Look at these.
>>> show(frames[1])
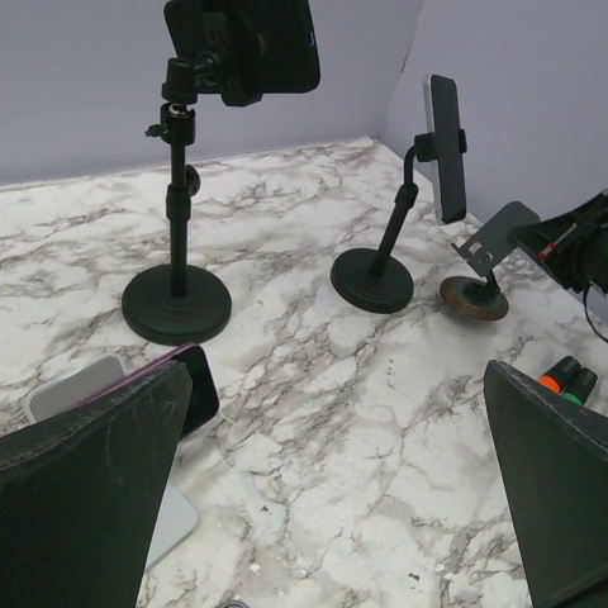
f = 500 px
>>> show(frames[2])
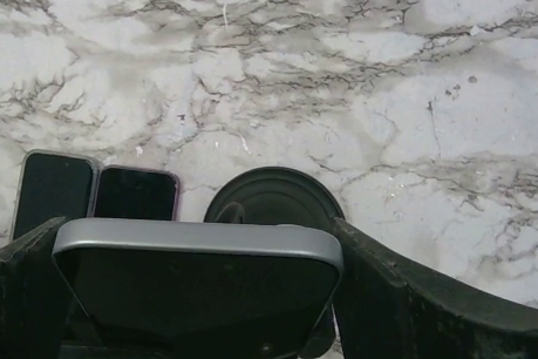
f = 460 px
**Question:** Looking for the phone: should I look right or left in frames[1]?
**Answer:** Right

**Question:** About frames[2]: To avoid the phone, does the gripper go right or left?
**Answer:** Right

